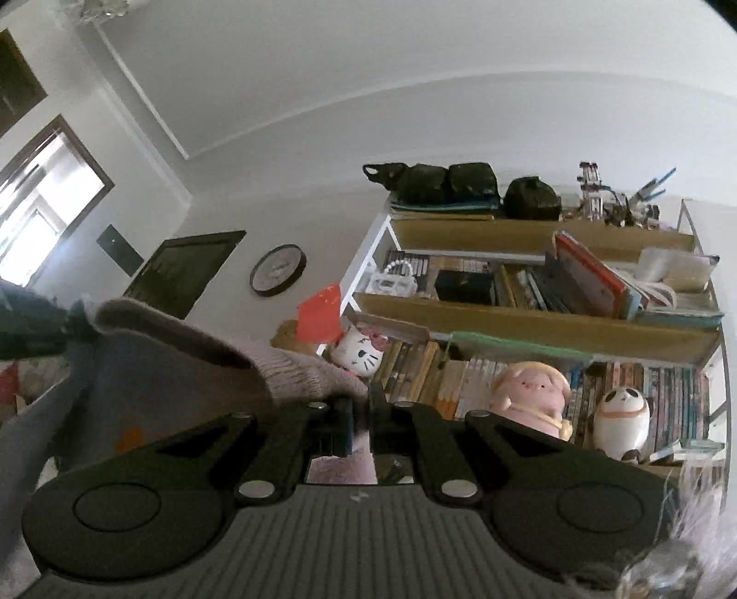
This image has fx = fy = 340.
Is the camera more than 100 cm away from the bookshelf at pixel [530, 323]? No.
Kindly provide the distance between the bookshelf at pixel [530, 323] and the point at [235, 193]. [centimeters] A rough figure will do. 219 cm.
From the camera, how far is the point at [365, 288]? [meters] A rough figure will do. 0.91 m.
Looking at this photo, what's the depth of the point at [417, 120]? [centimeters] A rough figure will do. 125 cm.
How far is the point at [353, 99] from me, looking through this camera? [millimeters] 1298 mm.
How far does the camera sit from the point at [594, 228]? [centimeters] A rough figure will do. 67 cm.
